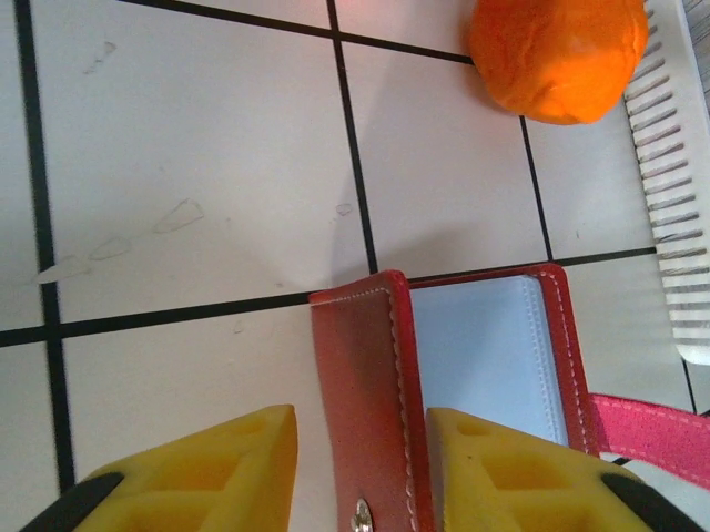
- camera range to the surface at (231,391): 132 mm
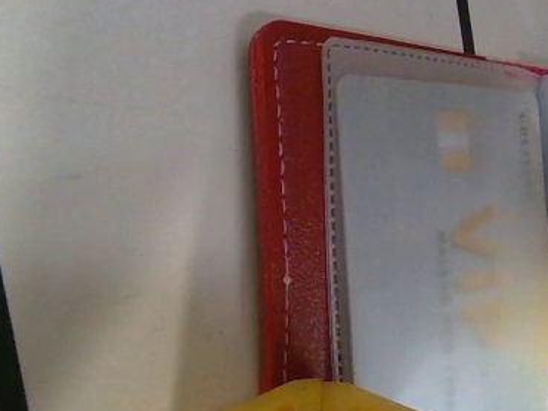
- camera range to the surface at (377,410): 80 mm
